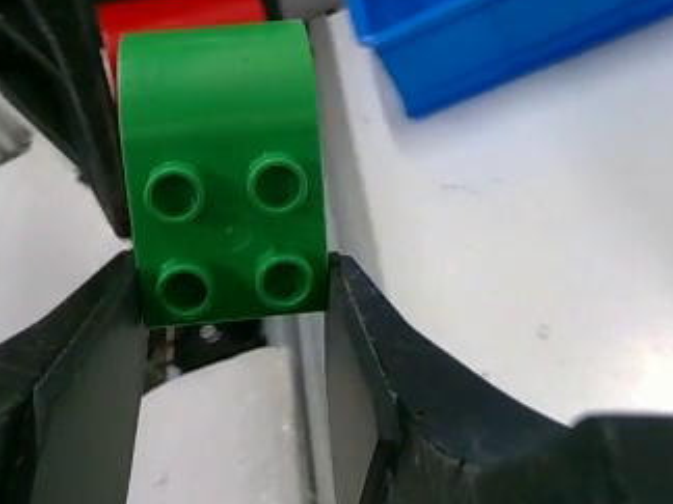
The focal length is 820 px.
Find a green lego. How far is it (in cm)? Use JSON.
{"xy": [219, 102], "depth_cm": 12.8}
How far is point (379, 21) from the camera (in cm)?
66.7
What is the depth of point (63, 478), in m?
0.09
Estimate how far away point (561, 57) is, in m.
0.57
